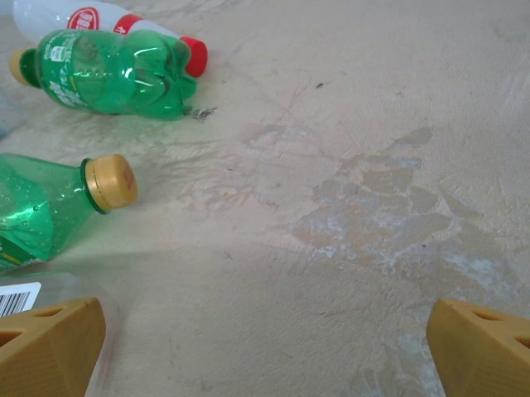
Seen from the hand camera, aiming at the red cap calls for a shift up.
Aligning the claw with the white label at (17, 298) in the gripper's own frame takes 101mm left and 24mm down.
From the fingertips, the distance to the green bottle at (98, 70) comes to 215mm.
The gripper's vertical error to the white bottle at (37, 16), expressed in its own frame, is 87mm up.
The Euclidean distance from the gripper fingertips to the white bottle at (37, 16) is 369mm.
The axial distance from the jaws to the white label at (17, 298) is 29mm.
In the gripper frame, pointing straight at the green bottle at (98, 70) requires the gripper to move up.
